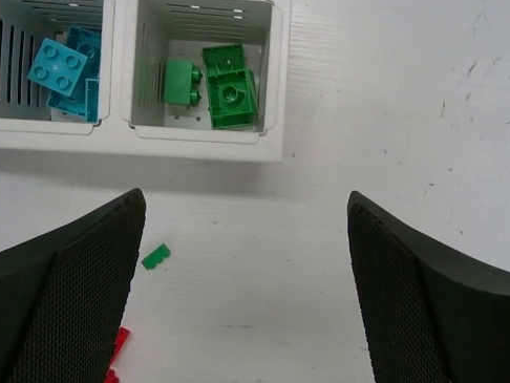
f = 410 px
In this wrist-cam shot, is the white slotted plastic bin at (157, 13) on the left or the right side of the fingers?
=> left
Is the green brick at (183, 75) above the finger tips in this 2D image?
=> yes
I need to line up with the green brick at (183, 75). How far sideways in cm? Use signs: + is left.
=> 5.2
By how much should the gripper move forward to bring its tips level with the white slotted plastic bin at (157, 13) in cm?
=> 15.2
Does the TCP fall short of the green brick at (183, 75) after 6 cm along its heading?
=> yes
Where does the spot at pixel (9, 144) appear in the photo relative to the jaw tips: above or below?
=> above
